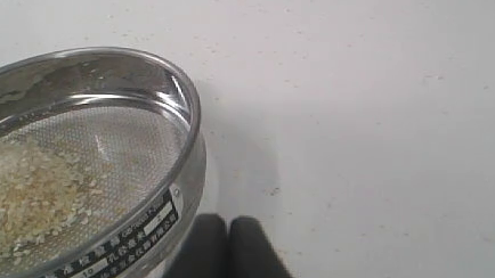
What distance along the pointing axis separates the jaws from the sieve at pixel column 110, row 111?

300 mm.

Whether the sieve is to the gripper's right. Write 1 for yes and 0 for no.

0

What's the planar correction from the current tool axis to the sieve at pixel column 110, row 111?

Left 85 mm, then down 78 mm.

